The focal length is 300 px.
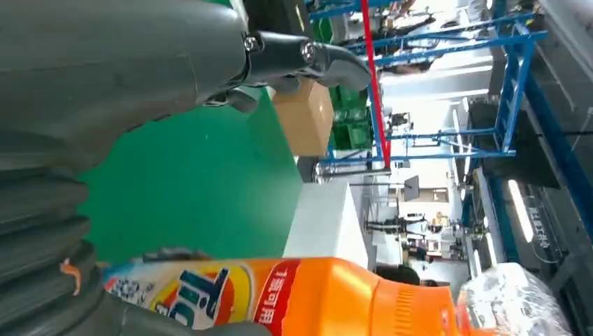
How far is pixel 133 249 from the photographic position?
420mm

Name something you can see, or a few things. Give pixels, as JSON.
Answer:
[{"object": "bottle", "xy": [315, 302]}]
